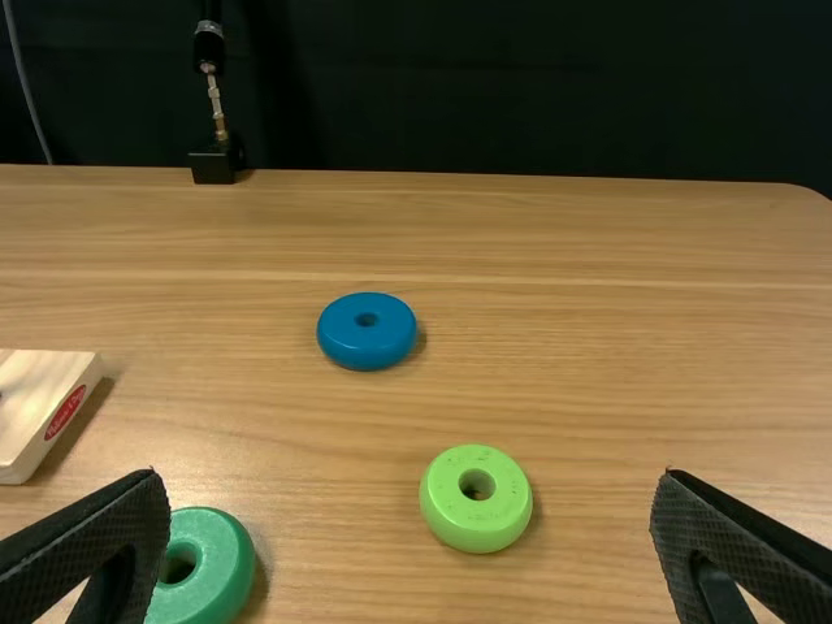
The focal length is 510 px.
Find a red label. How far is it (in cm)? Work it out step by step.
Location: (68, 410)
Opposite edges: (47, 440), (84, 385)
Span in the image = sqrt((84 - 47)**2 + (440 - 385)**2) = 66 px
Real span ~ 3.6 cm
Distance = focal length * real span / span in the image = 510 * 3.6 / 66 = 27.8 cm
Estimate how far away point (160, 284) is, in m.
0.405
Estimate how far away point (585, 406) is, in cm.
30.8
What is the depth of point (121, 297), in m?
0.391
